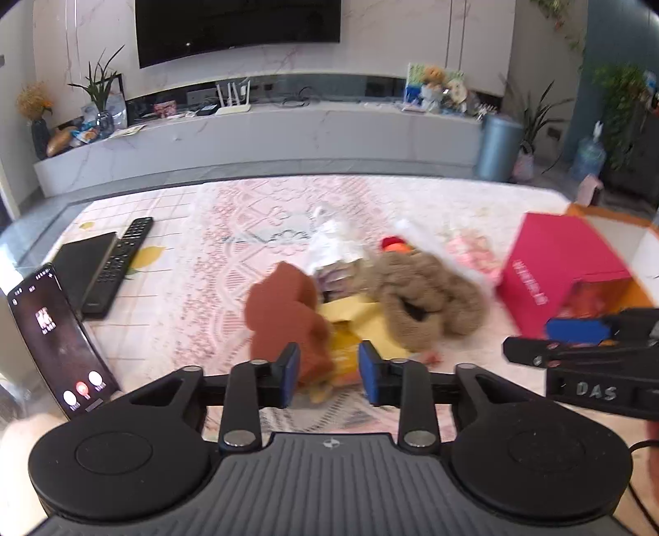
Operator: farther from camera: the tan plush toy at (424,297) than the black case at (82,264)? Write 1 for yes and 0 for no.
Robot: 0
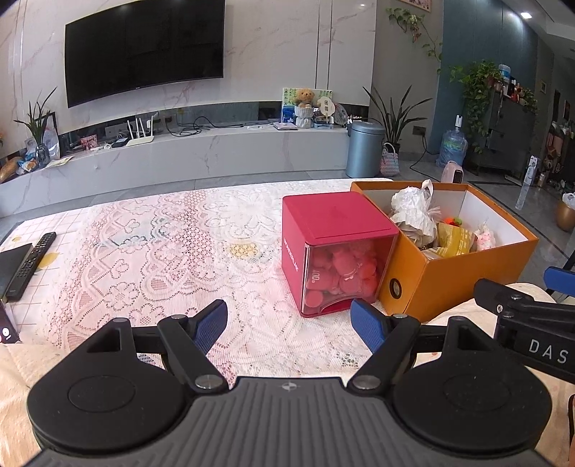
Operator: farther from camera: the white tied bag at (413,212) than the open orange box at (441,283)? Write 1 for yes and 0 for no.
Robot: 1
